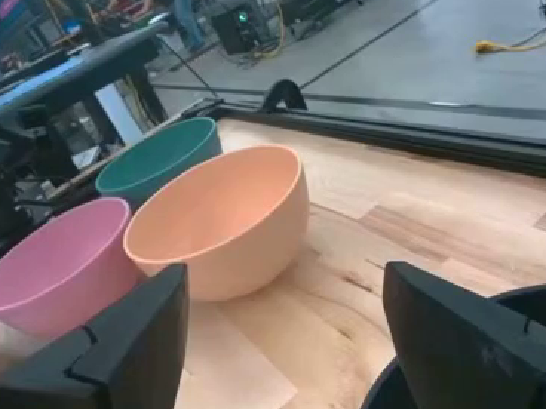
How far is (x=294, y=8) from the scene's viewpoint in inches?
152.66

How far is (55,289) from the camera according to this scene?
353mm

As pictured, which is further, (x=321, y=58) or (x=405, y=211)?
(x=321, y=58)

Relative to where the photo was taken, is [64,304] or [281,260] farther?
[64,304]

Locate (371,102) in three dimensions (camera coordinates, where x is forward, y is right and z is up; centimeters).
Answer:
(263.5, 52.8, 55.1)

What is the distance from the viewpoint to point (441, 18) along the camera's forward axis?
130.08 inches

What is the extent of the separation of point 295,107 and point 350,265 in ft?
1.26

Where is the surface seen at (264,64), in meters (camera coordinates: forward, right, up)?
(3.760, -0.070, 1.100)

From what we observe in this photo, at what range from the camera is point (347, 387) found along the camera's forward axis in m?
0.28

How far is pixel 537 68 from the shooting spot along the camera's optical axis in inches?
89.35

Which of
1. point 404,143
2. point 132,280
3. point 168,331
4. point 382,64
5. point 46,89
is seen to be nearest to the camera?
point 168,331

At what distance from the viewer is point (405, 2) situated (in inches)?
144.28

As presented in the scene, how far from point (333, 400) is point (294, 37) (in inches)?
161.58

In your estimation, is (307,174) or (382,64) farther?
(382,64)

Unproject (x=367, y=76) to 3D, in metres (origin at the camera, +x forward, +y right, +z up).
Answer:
(2.986, 0.573, 0.789)

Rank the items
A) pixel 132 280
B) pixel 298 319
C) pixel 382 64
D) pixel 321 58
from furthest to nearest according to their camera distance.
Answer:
pixel 321 58, pixel 382 64, pixel 132 280, pixel 298 319

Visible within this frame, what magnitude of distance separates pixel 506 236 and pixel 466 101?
6.961ft

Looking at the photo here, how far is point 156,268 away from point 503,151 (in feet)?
0.90

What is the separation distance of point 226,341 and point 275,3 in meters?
3.90

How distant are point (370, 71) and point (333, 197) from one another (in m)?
2.77

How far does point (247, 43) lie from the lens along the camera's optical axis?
3.92m

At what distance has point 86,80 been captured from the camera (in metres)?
1.21

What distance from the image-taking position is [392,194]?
410 mm
